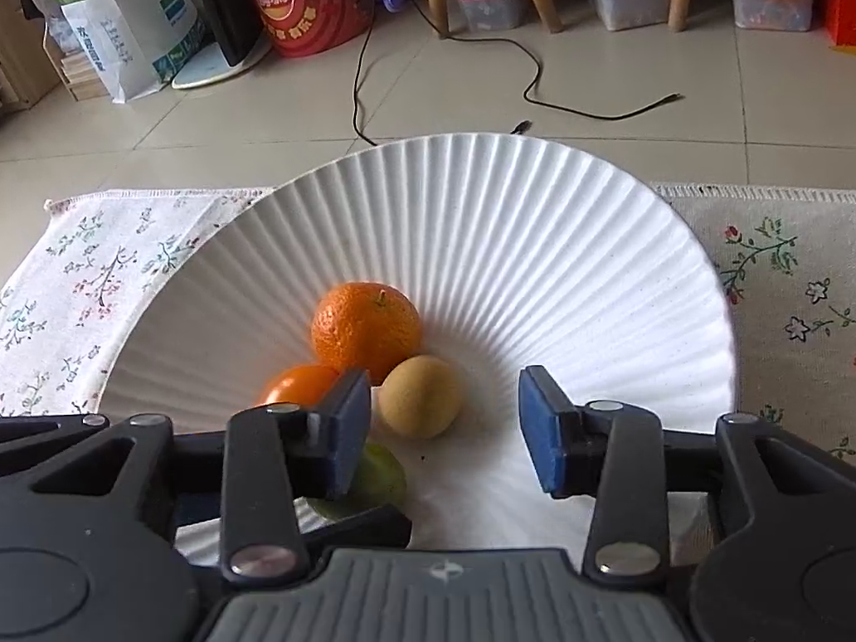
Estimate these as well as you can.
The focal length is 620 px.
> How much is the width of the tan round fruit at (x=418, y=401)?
around 2.4 cm
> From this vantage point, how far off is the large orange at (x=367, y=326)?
around 19.4 cm
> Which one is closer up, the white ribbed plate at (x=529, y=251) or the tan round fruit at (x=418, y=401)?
the tan round fruit
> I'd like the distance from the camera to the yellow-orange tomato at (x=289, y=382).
around 18.9 cm
